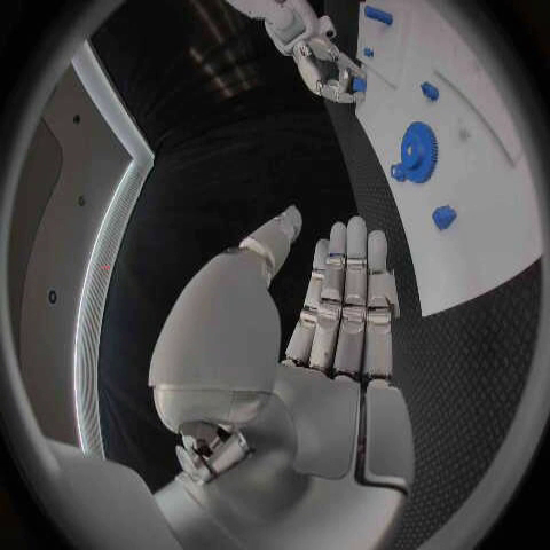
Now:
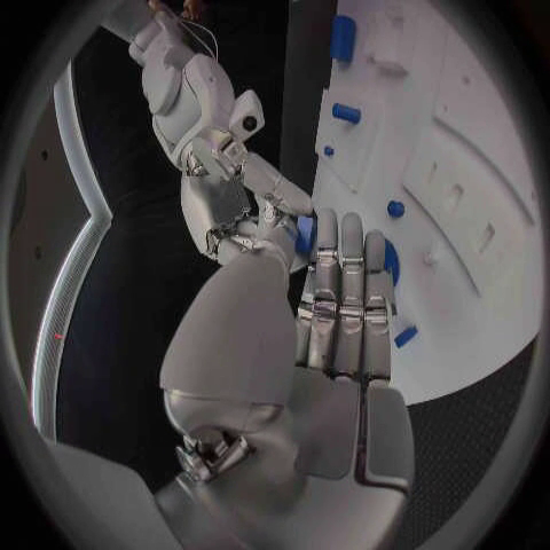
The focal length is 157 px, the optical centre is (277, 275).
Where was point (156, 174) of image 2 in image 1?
[192, 111]
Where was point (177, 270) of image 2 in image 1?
[219, 195]
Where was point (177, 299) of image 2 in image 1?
[219, 221]
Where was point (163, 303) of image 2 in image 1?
[206, 225]
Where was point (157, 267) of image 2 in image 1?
[200, 194]
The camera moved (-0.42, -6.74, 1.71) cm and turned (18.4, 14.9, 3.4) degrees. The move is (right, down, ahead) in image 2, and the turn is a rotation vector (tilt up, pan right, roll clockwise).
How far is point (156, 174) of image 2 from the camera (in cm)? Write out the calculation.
Same point in image 1: (192, 111)
Lens distortion: too large to triangulate
Depth: about 107.4 cm
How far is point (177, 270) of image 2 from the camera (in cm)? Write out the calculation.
Same point in image 1: (219, 195)
Lens distortion: too large to triangulate
Depth: about 84.5 cm
